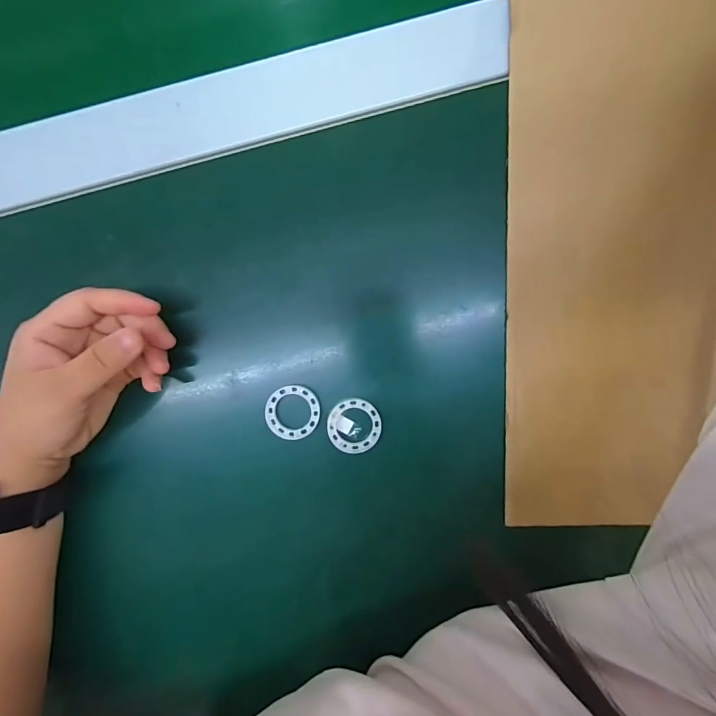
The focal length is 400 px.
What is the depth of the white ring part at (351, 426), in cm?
27.7
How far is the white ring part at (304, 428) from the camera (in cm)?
27.6
